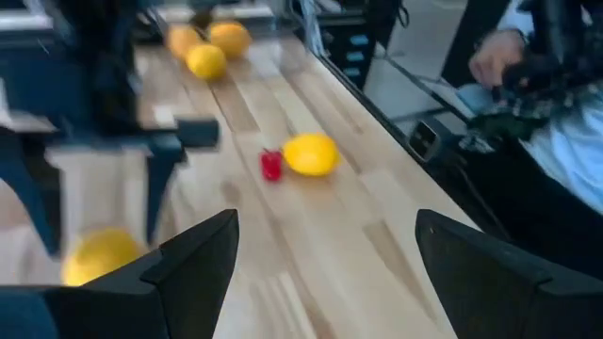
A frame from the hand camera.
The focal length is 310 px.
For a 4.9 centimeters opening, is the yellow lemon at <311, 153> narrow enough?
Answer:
No.
